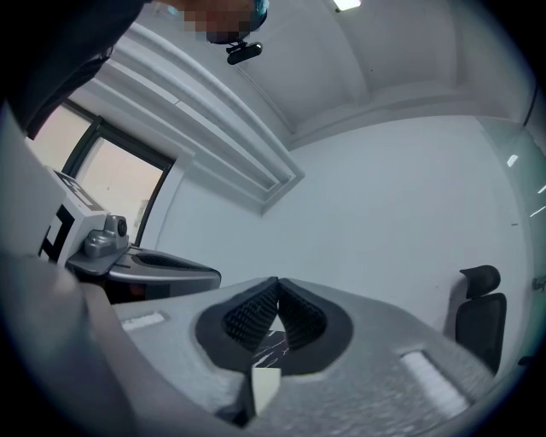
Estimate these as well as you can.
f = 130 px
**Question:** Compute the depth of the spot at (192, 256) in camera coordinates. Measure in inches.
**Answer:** Estimated at 35.5 inches.

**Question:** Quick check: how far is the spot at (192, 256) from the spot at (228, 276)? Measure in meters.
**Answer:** My estimate is 0.392 meters.

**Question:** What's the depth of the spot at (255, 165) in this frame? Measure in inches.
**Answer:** The spot at (255, 165) sits about 54.0 inches away.

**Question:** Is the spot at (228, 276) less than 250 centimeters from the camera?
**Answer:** Yes

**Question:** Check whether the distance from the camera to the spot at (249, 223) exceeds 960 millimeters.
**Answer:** Yes

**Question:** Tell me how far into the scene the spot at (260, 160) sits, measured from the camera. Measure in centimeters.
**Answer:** Its depth is about 128.3 centimeters.

